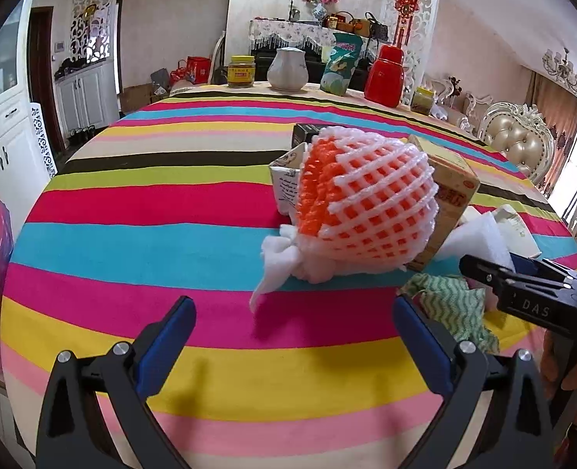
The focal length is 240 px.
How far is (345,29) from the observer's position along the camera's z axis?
175.3 cm

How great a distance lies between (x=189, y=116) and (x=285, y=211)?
35.2 centimetres

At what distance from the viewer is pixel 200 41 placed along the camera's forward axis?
2.513 m

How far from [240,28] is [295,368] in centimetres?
279.1

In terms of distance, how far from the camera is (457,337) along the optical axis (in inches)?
4.83

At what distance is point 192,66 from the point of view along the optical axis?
203.1cm

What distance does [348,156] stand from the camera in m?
0.107

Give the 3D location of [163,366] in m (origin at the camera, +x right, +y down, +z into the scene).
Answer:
(-0.049, 0.051, 0.073)

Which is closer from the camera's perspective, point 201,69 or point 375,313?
point 375,313

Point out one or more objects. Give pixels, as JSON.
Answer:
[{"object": "foam fruit net", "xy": [365, 205]}]

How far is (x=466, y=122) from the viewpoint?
228.3 centimetres

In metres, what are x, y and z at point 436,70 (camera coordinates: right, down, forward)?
(2.131, -2.369, 2.345)

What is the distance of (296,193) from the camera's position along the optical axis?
18.9cm

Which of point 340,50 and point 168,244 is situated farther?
point 340,50

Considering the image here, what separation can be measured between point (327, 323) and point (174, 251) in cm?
12.8

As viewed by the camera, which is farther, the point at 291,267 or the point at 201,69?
the point at 201,69

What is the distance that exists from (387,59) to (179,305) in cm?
91.7

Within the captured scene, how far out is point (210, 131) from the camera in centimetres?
35.5
